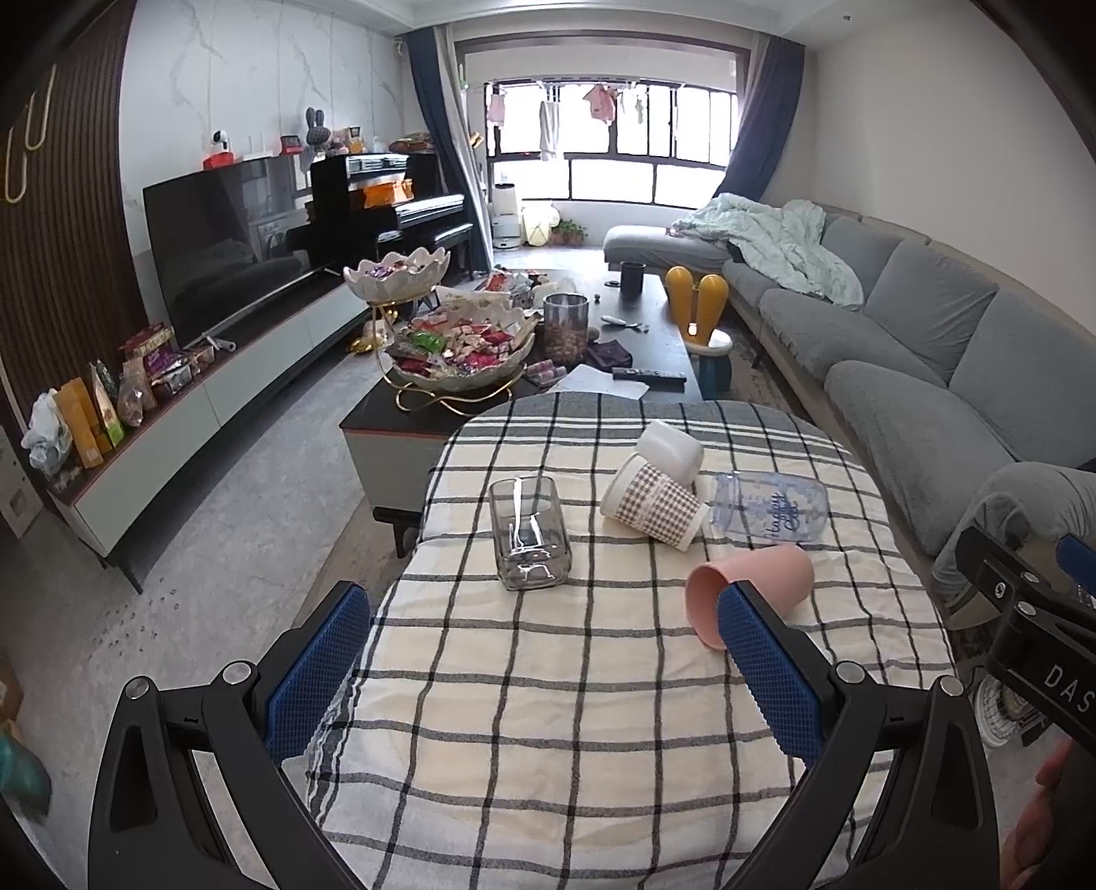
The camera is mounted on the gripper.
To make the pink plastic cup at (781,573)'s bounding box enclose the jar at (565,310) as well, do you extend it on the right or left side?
left
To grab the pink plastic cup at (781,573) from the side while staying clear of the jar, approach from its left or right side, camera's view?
right
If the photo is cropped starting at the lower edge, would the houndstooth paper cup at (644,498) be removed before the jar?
yes
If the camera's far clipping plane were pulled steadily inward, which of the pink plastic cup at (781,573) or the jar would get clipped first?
the jar
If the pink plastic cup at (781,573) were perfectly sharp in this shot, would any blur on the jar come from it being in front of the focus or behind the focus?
behind the focus
